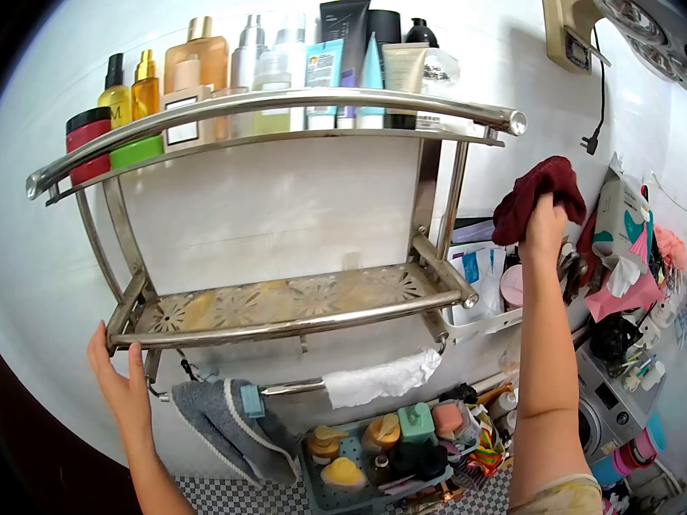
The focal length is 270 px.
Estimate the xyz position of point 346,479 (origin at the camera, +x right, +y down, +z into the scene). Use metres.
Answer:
(-0.008, 0.455, 0.402)

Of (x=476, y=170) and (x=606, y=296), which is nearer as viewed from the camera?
(x=476, y=170)

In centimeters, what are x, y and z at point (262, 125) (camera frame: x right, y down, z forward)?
(-8.2, -13.0, 22.9)

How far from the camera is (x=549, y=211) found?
0.23 meters

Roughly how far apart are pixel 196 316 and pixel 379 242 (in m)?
0.29

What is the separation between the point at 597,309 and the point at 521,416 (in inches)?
25.77

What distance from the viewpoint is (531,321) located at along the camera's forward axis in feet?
0.79

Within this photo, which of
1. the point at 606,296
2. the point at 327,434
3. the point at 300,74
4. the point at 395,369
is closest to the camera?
the point at 300,74

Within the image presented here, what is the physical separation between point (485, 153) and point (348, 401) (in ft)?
1.47

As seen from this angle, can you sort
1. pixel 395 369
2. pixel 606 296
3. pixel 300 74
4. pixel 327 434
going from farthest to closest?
pixel 606 296
pixel 327 434
pixel 395 369
pixel 300 74

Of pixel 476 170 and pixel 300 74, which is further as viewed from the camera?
pixel 476 170

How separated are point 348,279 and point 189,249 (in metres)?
0.24

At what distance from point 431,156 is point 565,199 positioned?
197 mm

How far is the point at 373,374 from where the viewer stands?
0.35 m

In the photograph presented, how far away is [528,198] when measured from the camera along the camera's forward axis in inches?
9.48

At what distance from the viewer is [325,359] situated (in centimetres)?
53.7

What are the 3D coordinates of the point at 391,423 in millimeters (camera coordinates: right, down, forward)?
(85, 313, 422)

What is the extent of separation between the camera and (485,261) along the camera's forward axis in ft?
1.34

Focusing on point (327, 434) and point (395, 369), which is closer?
point (395, 369)

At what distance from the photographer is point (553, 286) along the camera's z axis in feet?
0.74

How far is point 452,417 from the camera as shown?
1.907 ft

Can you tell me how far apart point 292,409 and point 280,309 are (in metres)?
0.49

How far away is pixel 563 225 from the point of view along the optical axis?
0.22 m
